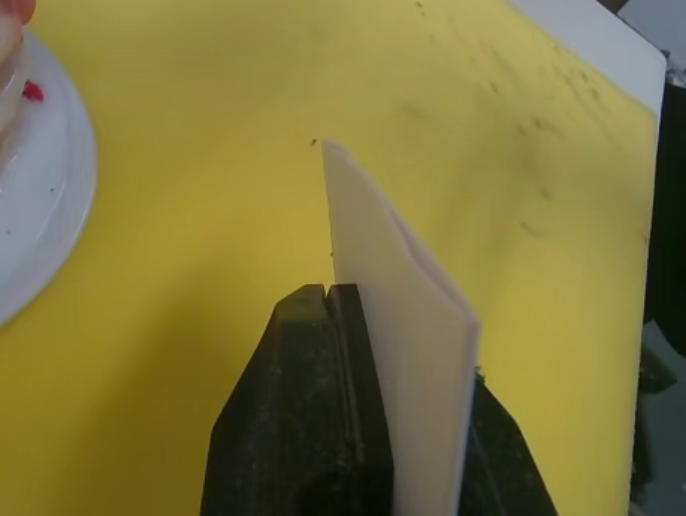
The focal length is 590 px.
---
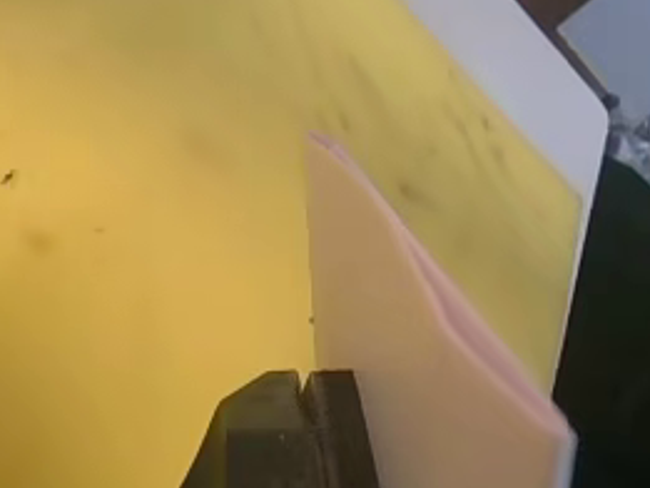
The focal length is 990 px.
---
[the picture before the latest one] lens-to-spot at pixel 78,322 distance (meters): 0.124
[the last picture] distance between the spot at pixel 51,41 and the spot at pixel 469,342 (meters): 0.178
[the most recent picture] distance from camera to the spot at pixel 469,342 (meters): 0.061
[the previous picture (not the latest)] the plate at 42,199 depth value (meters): 0.123
